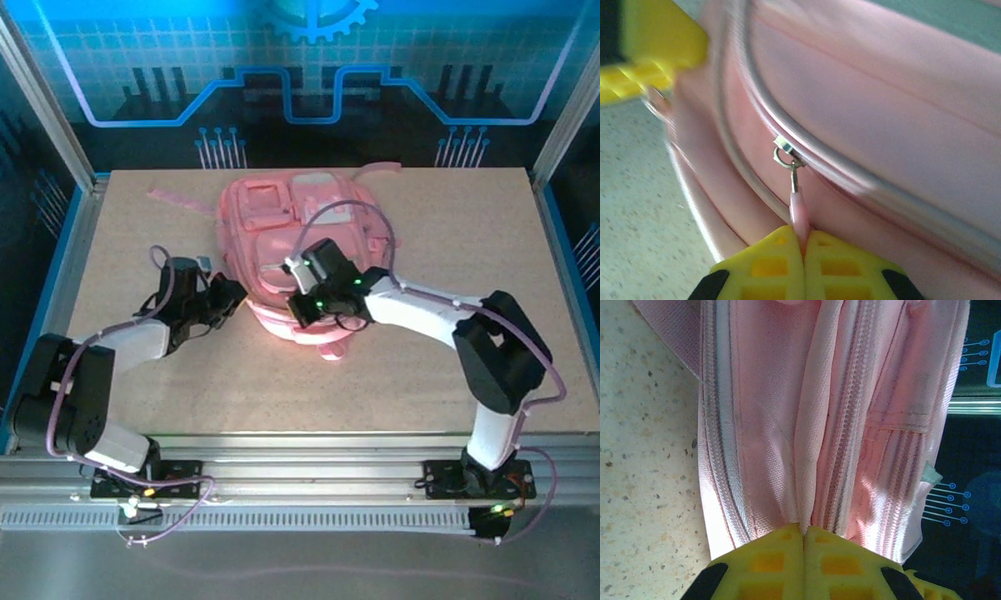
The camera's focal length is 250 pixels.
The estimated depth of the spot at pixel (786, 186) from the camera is 10.9 cm.
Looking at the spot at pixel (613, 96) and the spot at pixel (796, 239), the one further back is the spot at pixel (613, 96).
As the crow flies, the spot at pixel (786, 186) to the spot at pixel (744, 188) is 2.1 cm.
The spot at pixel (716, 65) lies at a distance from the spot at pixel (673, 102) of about 2.8 cm.
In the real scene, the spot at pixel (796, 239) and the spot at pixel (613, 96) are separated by 10.6 cm, point to point.
